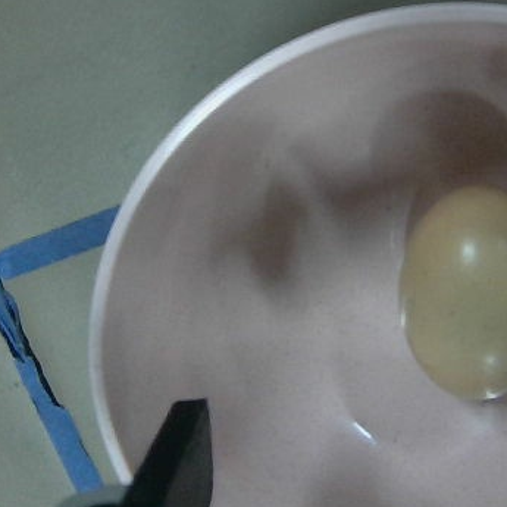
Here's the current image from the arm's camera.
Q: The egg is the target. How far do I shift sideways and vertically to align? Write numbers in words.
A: right two centimetres, then up three centimetres
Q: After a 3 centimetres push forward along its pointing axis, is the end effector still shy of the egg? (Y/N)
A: N
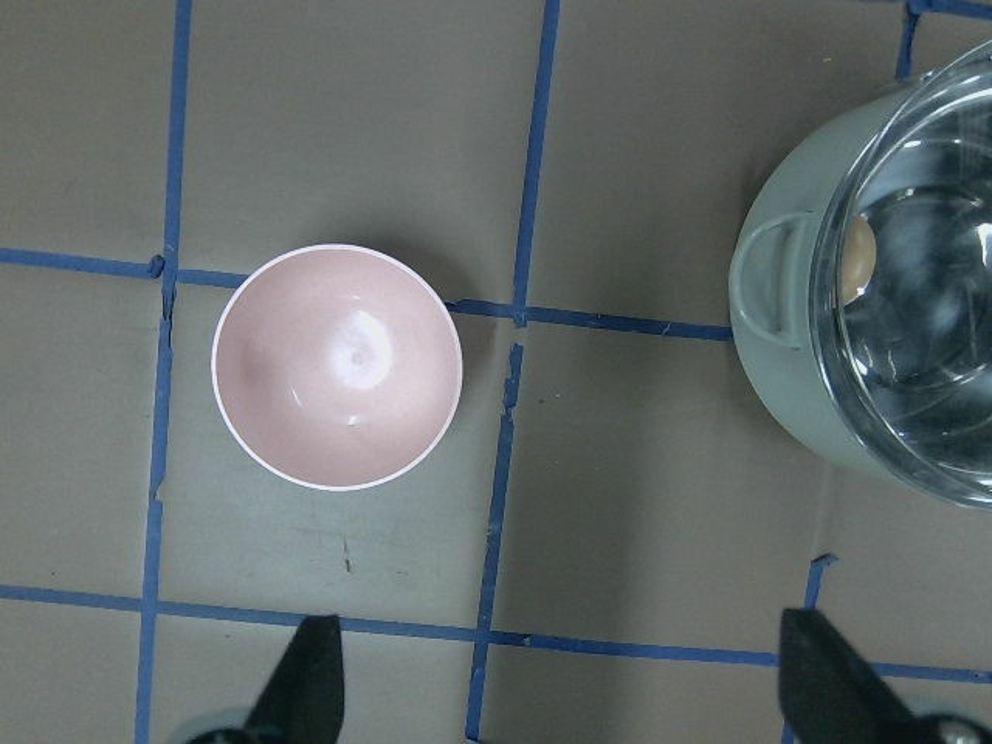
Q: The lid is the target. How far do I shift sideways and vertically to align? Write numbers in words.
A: right twenty-four centimetres, then up eight centimetres
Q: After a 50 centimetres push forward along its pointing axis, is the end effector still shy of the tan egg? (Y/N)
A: N
